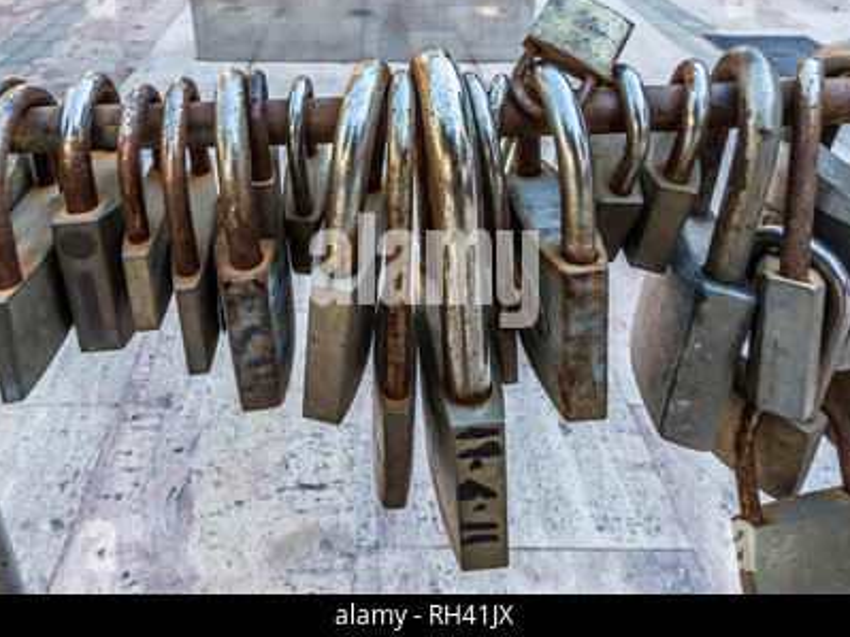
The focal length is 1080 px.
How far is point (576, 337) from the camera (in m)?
0.223
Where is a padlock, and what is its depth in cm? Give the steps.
Pixel: (459, 331)
Edge pixels: (433, 50), (476, 569)
Size in pixels = √((476 − 433)² + (569 − 50)²) = 521 px
Real size ≈ 10.5 cm
Distance from the camera = focal length × real size / size in pixels = 1080 × 10.5 / 521 = 21.8 cm
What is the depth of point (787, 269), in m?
0.235
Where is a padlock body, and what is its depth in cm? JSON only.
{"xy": [814, 546], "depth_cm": 28.9}
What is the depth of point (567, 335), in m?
0.223
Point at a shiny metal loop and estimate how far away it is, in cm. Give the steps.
Pixel: (746, 160)
Edge pixels: (731, 282), (759, 52)
Size in pixels = √((759 − 731)² + (282 − 52)²) = 232 px
Real size ≈ 4.9 cm
Distance from the camera = focal length × real size / size in pixels = 1080 × 4.9 / 232 = 22.8 cm
